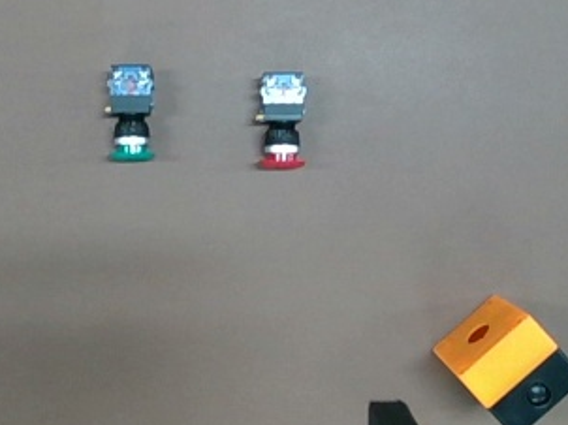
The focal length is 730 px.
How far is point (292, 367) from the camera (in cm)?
62.8
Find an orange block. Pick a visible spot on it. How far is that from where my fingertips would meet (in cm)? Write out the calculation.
Where the fingertips would meet: at (155, 416), depth ≈ 16.4 cm
Orange block: at (493, 350), depth ≈ 54.7 cm
Forward = object depth − fingertip depth = 54.7 − 16.4 = 38.3 cm
Right of the fingertips ≈ 23.0 cm
Down from the fingertips ≈ 9.1 cm
Distance = √(forward² + right² + down²) = √(38.3² + 23.0² + 9.1²) = 45.6 cm
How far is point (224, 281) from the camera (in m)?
0.63
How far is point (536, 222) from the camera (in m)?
0.62
